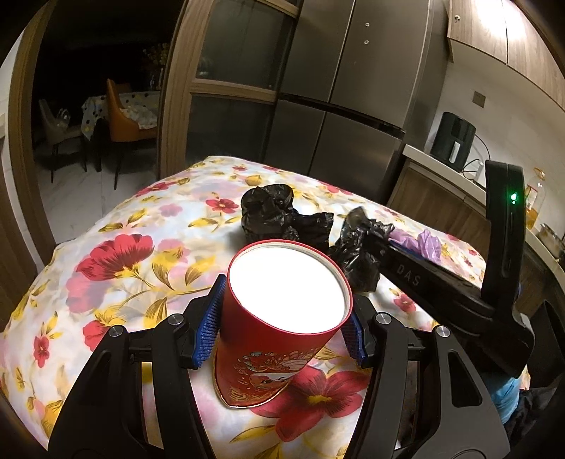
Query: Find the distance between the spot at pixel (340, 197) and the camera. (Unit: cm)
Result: 42.8
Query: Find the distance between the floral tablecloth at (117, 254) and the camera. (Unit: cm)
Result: 16.2
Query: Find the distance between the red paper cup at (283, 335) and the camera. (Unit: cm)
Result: 6.3
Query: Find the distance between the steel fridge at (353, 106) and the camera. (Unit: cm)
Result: 78.2
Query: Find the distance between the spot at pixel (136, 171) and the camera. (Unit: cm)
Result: 163.8
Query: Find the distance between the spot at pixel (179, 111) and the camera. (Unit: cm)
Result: 80.9
